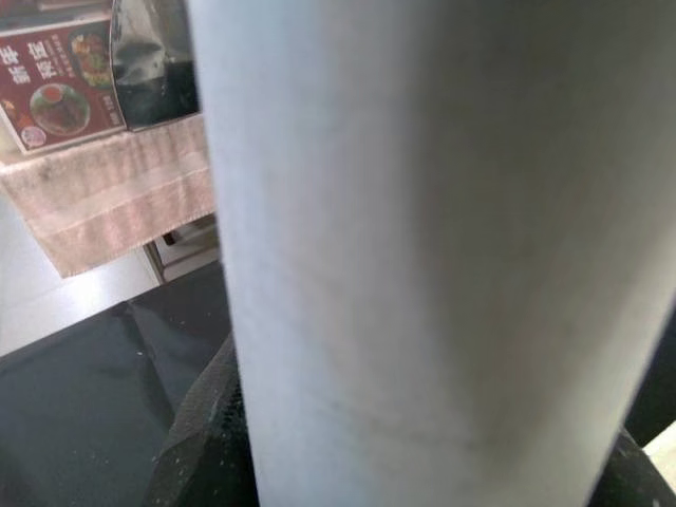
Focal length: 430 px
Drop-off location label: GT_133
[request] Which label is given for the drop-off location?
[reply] The drop-off location label is GT_133.
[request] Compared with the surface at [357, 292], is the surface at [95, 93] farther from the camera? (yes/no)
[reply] yes
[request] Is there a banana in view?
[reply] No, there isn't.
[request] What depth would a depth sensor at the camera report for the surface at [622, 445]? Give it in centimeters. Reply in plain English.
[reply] Looking through the camera, the surface at [622, 445] is about 6.6 centimetres away.
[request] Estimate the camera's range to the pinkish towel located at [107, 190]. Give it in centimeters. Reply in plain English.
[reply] From the viewpoint of this photo, the pinkish towel located at [107, 190] is 75.1 centimetres away.
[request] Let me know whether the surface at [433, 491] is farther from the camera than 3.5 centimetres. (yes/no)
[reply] yes
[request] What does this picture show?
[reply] A blurry, pale grey object fills much of the view, with dark material around it and a pinkish cloth holding a printed red box or card at the upper left.
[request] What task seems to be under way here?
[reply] The task isn't clear, because a large grey object close to the camera blocks most of the view.
